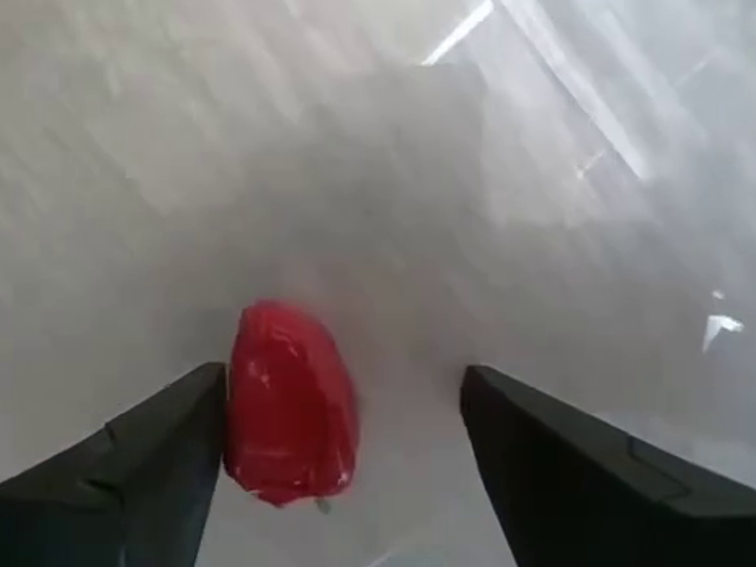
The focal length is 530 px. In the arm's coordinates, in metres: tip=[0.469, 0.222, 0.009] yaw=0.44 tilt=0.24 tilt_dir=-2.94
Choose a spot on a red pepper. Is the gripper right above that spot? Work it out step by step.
Red pepper: pixel (289, 404)
Spot straight below the gripper: (352, 381)
Offset right in the image ≈ -0.008 m
Offset up in the image ≈ 0.005 m (as if seen from straight overhead; perspective puts the point's pixel below the landing spot)
Image right, in the arm's axes = (cos(yaw), sin(yaw)) = (cos(0.44), sin(0.44)) = (0.905, 0.426)
Image up, in the arm's axes = (-sin(yaw), cos(yaw)) = (-0.426, 0.905)
Move = offset right × image right + offset up × image up = -0.008 × (0.905, 0.426) + 0.005 × (-0.426, 0.905) = (-0.009, 0.001) m
Target = tip + move = (0.469, 0.222) + (-0.009, 0.001) = (0.460, 0.223) m
Length of the move = √((-0.009)² + 0.001²) = 0.009 m
Lined up (within 0.02 m)? 0.009 < 0.02, so yes
